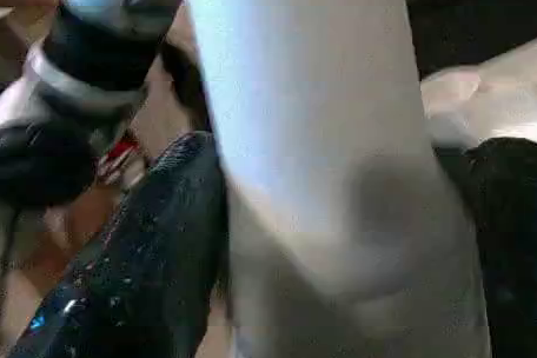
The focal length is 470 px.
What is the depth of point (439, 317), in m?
0.081
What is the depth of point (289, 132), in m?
0.078
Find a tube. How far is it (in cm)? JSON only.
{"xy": [305, 72], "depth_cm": 7.6}
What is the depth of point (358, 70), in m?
0.077
